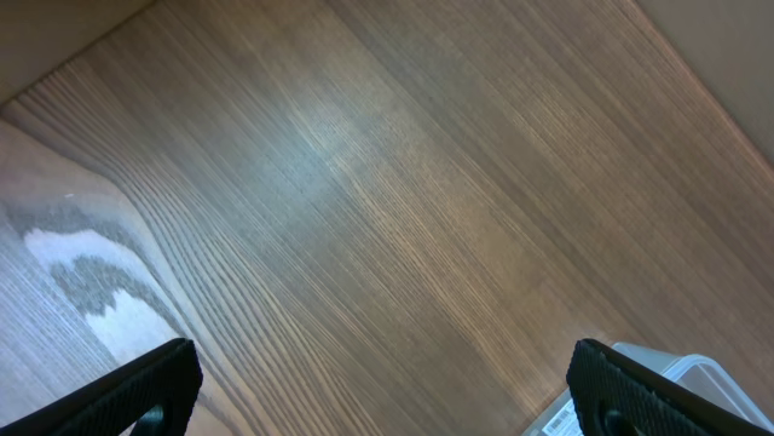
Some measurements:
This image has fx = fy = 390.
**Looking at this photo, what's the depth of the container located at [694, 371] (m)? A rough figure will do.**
0.33 m

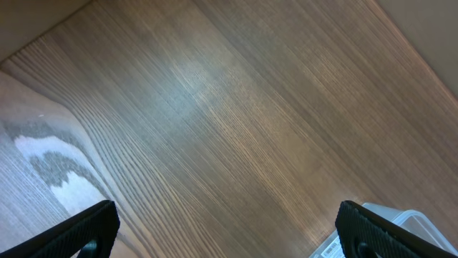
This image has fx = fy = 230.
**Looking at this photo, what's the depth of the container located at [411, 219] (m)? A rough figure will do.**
0.32 m

